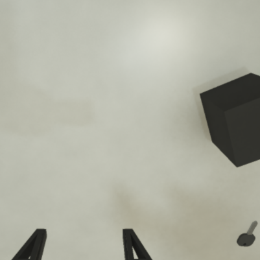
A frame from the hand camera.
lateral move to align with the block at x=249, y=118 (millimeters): right: 125
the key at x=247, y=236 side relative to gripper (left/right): right
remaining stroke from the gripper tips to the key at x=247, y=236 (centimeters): 13.8
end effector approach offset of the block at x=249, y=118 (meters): 0.085
